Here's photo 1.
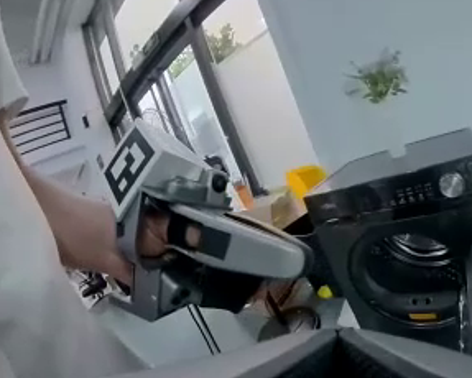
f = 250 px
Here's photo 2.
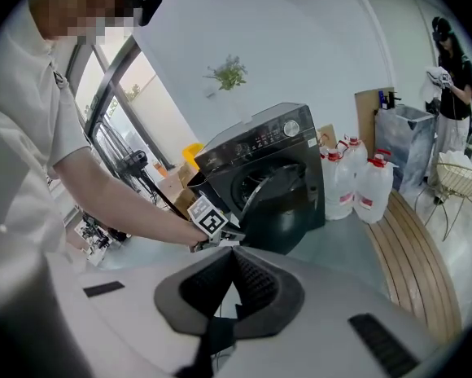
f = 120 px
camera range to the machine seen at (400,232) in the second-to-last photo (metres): 0.60
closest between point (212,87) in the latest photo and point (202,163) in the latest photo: point (202,163) in the latest photo
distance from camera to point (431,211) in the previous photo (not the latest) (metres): 0.51
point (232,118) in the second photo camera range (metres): 1.11
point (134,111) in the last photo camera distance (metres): 1.42
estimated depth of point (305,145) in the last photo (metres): 0.48
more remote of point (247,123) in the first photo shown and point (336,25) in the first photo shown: point (247,123) in the first photo shown
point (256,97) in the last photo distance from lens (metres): 0.96
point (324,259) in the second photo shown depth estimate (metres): 0.65
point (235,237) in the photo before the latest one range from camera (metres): 0.17
